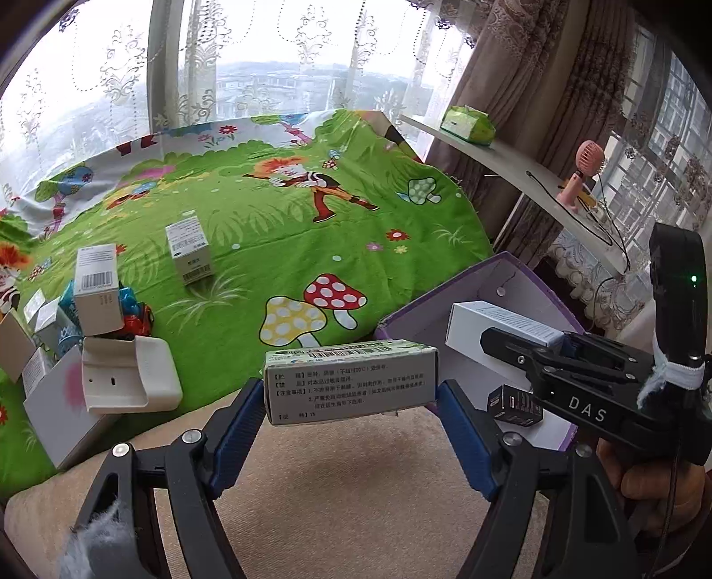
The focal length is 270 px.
Q1. how far between the green-and-white medicine box @ (349,383) and the spot at (481,226)
Answer in centimetres.
A1. 42

Q2. Say the depth of the tissue pack. Answer in centimetres.
A2. 52

Q3. At which pixel can you see the green cartoon cloth, and how far away, in centimetres?
A3. (289,223), 35 cm

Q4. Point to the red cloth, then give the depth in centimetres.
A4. not in view

Q5. Give an estimate of the distance between the spot at (320,446) and the spot at (509,126). Answer in centimetres.
A5. 133

Q6. Find a white case. Give the pixel, then the depth in centimetres.
A6. (129,379), 16 cm

